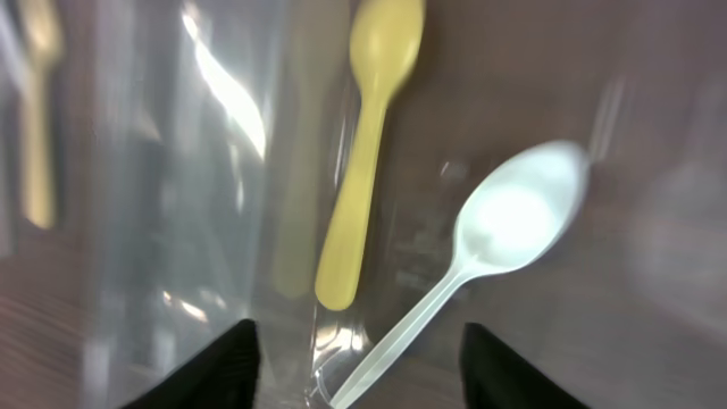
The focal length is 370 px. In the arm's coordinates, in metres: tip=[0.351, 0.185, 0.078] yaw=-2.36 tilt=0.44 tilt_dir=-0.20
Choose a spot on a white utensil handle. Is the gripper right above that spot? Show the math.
White utensil handle: at (402, 334)
Spot straight below the gripper: (405, 266)
Offset right in the picture ≈ -0.001 m
Offset up in the picture ≈ -0.033 m
Picture right, in the arm's axes = (cos(yaw), sin(yaw)) = (cos(-2.36), sin(-2.36)) = (-0.710, -0.704)
Picture up, in the arm's axes = (-sin(yaw), cos(yaw)) = (0.704, -0.710)
Move = offset right × picture right + offset up × picture up = -0.001 × (-0.710, -0.704) + (-0.033) × (0.704, -0.710) = (-0.023, 0.024) m
Goal = tip + move = (0.351, 0.185) + (-0.023, 0.024) = (0.328, 0.209) m
Length of the move = √((-0.023)² + 0.024²) = 0.033 m
Lined up (within 0.02 m)? 0.033 ≥ 0.02, so no
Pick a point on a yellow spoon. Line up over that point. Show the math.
Yellow spoon: at (390, 18)
Spot straight below the gripper: (405, 266)
Offset right in the picture ≈ -0.006 m
Offset up in the picture ≈ 0.110 m
Picture right, in the arm's axes = (cos(yaw), sin(yaw)) = (cos(-2.36), sin(-2.36)) = (-0.710, -0.704)
Picture up, in the arm's axes = (-sin(yaw), cos(yaw)) = (0.704, -0.710)
Move = offset right × picture right + offset up × picture up = -0.006 × (-0.710, -0.704) + 0.110 × (0.704, -0.710) = (0.082, -0.074) m
Goal = tip + move = (0.351, 0.185) + (0.082, -0.074) = (0.433, 0.111) m
Length of the move = √(0.082² + (-0.074)²) = 0.110 m
Lined up before moving (within 0.02 m)? 0.110 ≥ 0.02, so no
